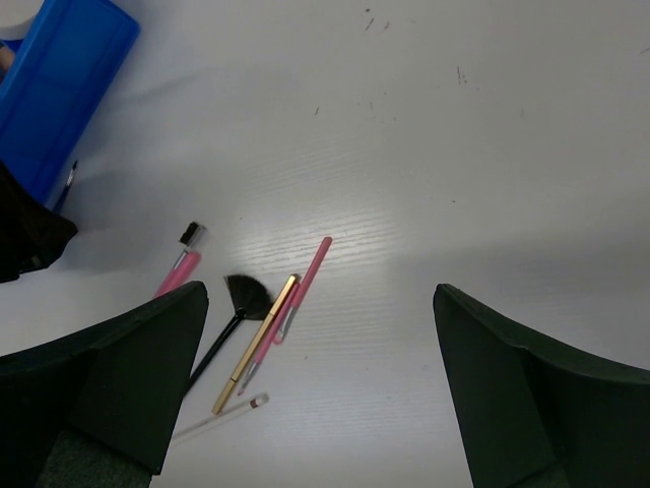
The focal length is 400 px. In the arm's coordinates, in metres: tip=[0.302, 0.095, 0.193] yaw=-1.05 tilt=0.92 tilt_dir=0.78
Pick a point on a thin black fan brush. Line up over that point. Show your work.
Thin black fan brush: pixel (251, 299)
Going straight down, the gripper lands at: (400, 267)
Offset right in the picture ≈ -0.131 m
Offset up in the picture ≈ -0.031 m
Picture right, in the arm's axes = (cos(yaw), sin(yaw)) = (cos(-1.05), sin(-1.05)) = (0.498, -0.867)
Picture up, in the arm's axes = (-sin(yaw), cos(yaw)) = (0.867, 0.498)
Move = offset right * picture right + offset up * picture up = -0.131 * (0.498, -0.867) + (-0.031) * (0.867, 0.498) = (-0.092, 0.098) m
New position = tip + move = (0.302, 0.095) + (-0.092, 0.098) = (0.210, 0.193) m
Distance to move = sqrt((-0.092)^2 + 0.098^2) = 0.134 m
Lined up before moving (within 0.02 m)? 0.134 >= 0.02, so no
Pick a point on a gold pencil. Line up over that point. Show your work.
Gold pencil: pixel (226, 391)
Going straight down, the gripper lands at: (400, 267)
Offset right in the picture ≈ -0.157 m
Offset up in the picture ≈ -0.116 m
Picture right, in the arm's axes = (cos(yaw), sin(yaw)) = (cos(-1.05), sin(-1.05)) = (0.498, -0.867)
Picture up, in the arm's axes = (-sin(yaw), cos(yaw)) = (0.867, 0.498)
Move = offset right * picture right + offset up * picture up = -0.157 * (0.498, -0.867) + (-0.116) * (0.867, 0.498) = (-0.179, 0.078) m
New position = tip + move = (0.302, 0.095) + (-0.179, 0.078) = (0.123, 0.173) m
Distance to move = sqrt((-0.179)^2 + 0.078^2) = 0.195 m
Lined up before moving (within 0.02 m)? 0.195 >= 0.02, so no
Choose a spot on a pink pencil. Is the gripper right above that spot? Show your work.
Pink pencil: pixel (310, 275)
Going straight down, the gripper lands at: (400, 267)
Offset right in the picture ≈ -0.076 m
Offset up in the picture ≈ -0.008 m
Picture right, in the arm's axes = (cos(yaw), sin(yaw)) = (cos(-1.05), sin(-1.05)) = (0.498, -0.867)
Picture up, in the arm's axes = (-sin(yaw), cos(yaw)) = (0.867, 0.498)
Move = offset right * picture right + offset up * picture up = -0.076 * (0.498, -0.867) + (-0.008) * (0.867, 0.498) = (-0.045, 0.062) m
New position = tip + move = (0.302, 0.095) + (-0.045, 0.062) = (0.257, 0.157) m
Distance to move = sqrt((-0.045)^2 + 0.062^2) = 0.077 m
Lined up (within 0.02 m)? 0.077 >= 0.02, so no
